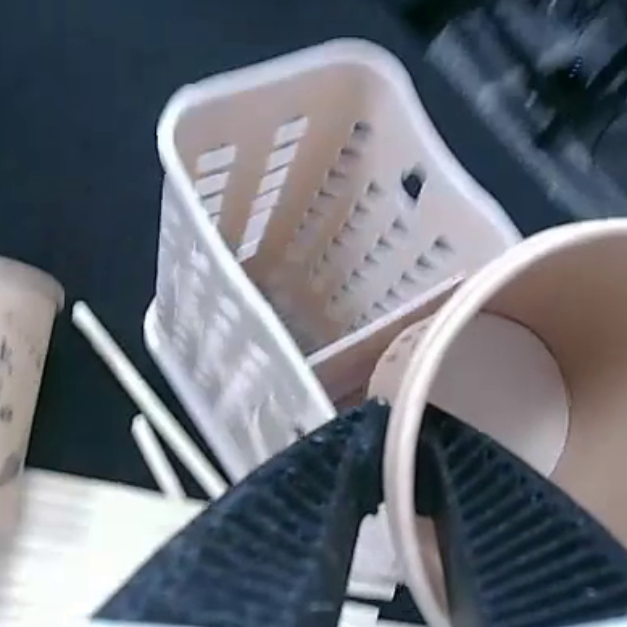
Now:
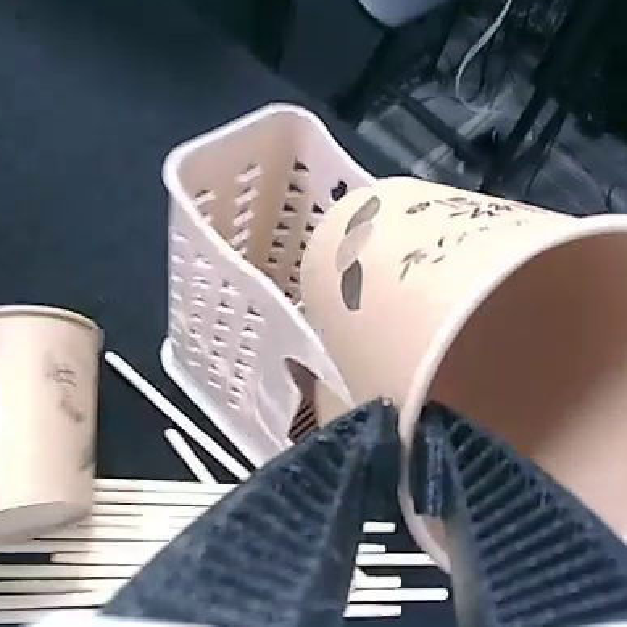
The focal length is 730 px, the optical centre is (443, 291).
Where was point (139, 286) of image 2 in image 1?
[135, 223]
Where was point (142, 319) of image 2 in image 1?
[130, 270]
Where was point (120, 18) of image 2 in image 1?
out of view
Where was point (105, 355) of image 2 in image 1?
[72, 312]
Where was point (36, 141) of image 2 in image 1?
[39, 4]
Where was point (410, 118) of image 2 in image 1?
[490, 29]
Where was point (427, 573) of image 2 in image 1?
out of view
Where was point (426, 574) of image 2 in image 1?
out of view
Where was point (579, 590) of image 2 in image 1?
on the gripper
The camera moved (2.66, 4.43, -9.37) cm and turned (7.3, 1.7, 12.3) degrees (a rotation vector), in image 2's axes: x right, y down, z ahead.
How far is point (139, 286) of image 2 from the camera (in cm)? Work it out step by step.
Match in image 1: (135, 223)
Lens distortion: small
Without the rotation = (135, 223) rotated by (-7.3, -1.7, -12.3) degrees = (111, 386)
Parallax in y = 386 - 286 = 100 px
Pixels from centre = 386 - 291 = 95 px
Depth = (focal length × move down - pixels from centre × move ahead) / parallax = (730 × 4.43 - 95 × (-9.37)) / 100 = (3233.9 - (-890.15)) / 100 = 4124.05 / 100 = 41.2 cm
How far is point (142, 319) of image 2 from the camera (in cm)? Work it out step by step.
Match in image 1: (130, 270)
Lens distortion: small
Without the rotation = (130, 270) rotated by (-7.3, -1.7, -12.3) degrees = (114, 434)
Parallax in y = 434 - 319 = 115 px
Pixels from centre = 434 - 291 = 143 px
Depth = (focal length × move down - pixels from centre × move ahead) / parallax = (730 × 4.43 - 143 × (-9.37)) / 115 = (3233.9 - (-1339.91)) / 115 = 4573.81 / 115 = 39.8 cm
